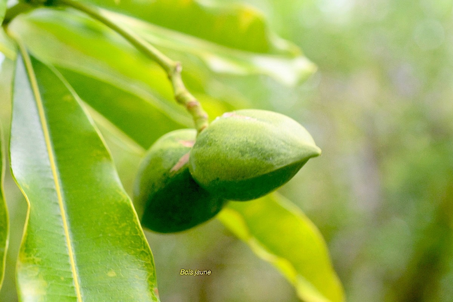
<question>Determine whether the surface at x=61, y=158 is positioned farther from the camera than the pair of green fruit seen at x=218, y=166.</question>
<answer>yes</answer>
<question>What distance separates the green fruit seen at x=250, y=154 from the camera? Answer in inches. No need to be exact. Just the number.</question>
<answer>6</answer>
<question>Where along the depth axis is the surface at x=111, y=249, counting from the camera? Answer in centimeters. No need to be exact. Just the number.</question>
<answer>17</answer>
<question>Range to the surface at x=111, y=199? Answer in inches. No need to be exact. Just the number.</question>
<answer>7</answer>
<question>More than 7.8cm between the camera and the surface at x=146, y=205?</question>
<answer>yes</answer>
